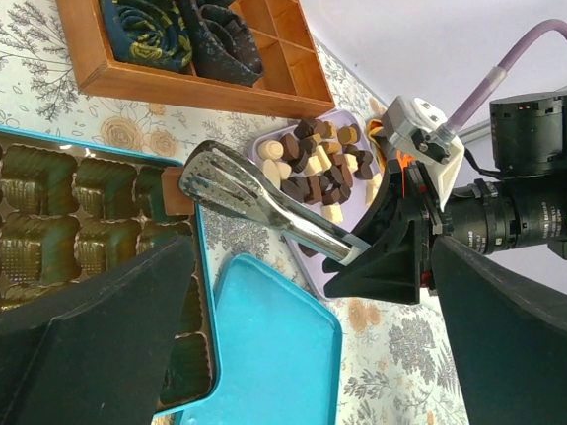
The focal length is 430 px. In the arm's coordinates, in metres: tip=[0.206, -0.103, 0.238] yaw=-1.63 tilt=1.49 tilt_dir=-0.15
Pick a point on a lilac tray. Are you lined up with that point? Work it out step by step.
Lilac tray: pixel (310, 267)
Going straight down, the gripper lands at: (48, 346)
Error right in the image: about 0.257 m
Error up in the image: about 0.141 m
Image right, in the arm's axes = (cos(yaw), sin(yaw)) = (cos(-1.63), sin(-1.63)) = (-0.059, -0.998)
Image up, in the arm's axes = (-sin(yaw), cos(yaw)) = (0.998, -0.059)
Move = error right * image right + error up * image up = 0.257 * (-0.059, -0.998) + 0.141 * (0.998, -0.059) = (0.126, -0.265) m
New position = tip + move = (0.206, -0.103) + (0.126, -0.265) = (0.332, -0.368) m
Distance to move = sqrt(0.126^2 + (-0.265)^2) = 0.293 m
Lined up (within 0.02 m)? 0.293 >= 0.02, so no
